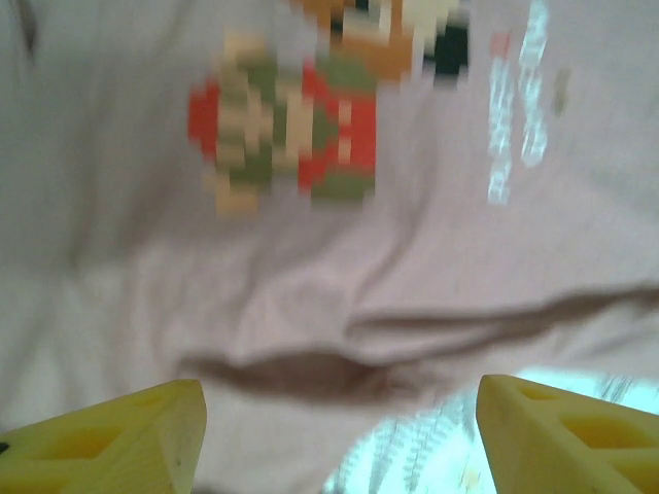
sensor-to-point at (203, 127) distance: 20.7 centimeters
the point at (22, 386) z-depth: 18.6 centimeters
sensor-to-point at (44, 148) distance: 19.3 centimeters
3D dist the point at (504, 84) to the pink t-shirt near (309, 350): 19.3 centimeters
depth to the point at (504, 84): 23.9 centimeters
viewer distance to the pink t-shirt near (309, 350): 21.1 centimeters
